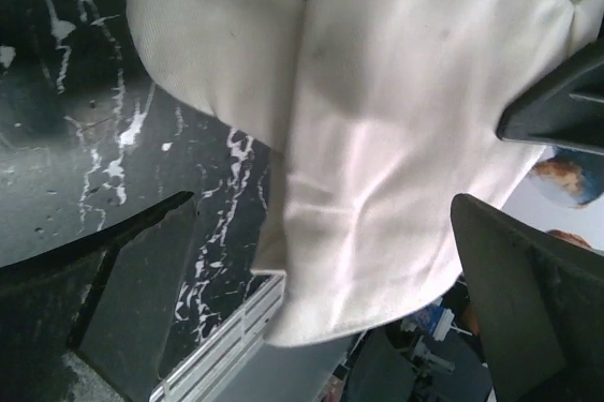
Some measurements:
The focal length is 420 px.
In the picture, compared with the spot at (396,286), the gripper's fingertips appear higher.
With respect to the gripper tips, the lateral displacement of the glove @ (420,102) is 0.034 m right.
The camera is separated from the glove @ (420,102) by 0.149 m.
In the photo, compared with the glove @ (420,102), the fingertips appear lower.
